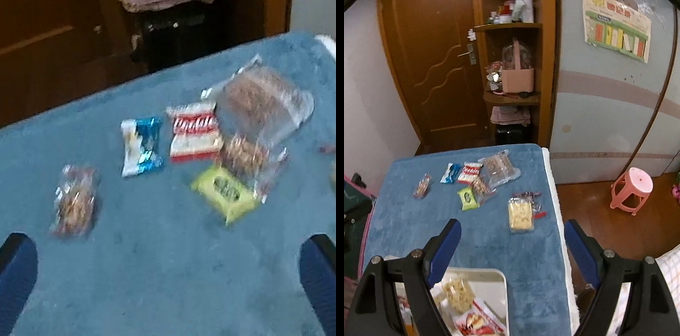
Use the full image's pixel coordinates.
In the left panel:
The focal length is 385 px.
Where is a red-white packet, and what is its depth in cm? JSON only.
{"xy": [194, 130], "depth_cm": 49.6}
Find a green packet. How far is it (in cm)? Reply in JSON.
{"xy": [223, 192], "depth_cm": 43.5}
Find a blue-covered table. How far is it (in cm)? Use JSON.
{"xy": [141, 294], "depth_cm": 39.3}
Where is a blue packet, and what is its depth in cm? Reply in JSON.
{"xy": [141, 144], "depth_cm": 48.9}
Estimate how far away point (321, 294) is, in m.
0.09
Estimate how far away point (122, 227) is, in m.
0.44
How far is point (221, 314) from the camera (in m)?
0.37
